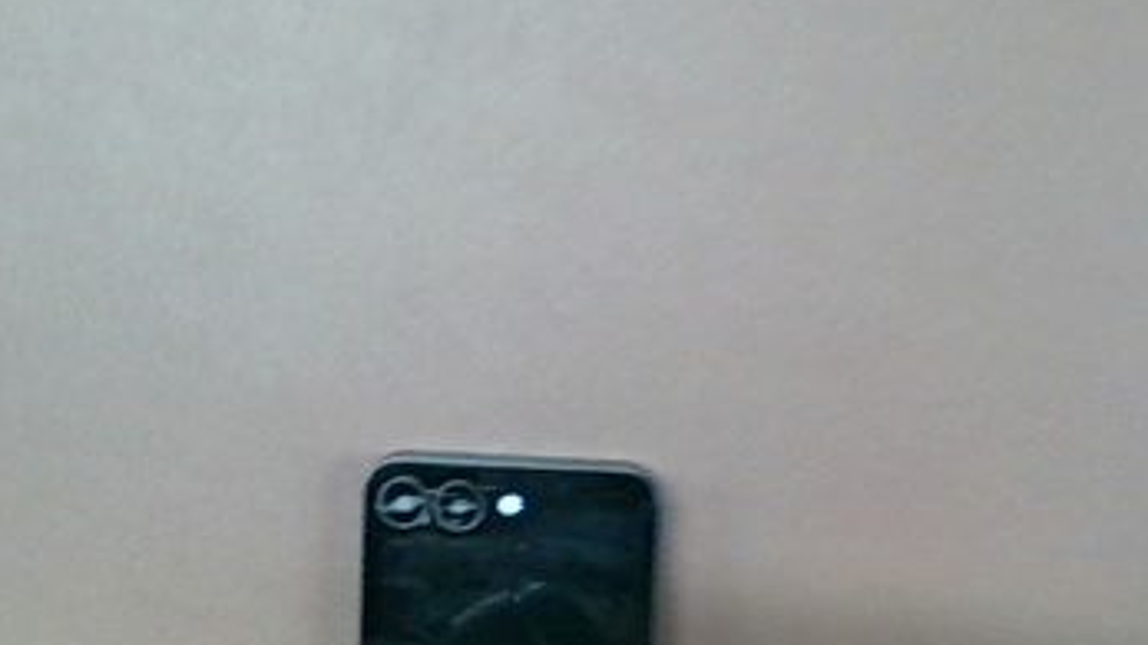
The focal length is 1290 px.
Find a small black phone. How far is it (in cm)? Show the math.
Pixel: (507, 630)
Endpoints: (357, 622), (652, 634)
Size in the image = sqrt((652 - 357)^2 + (634 - 622)^2) = 295 px
Real size: about 7.2 cm
Depth = focal length * real size / size in the image = 1290 * 7.2 / 295 = 31.5 cm
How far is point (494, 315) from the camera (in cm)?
30.8
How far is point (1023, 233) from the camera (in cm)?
30.8
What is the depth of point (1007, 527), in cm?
31.7
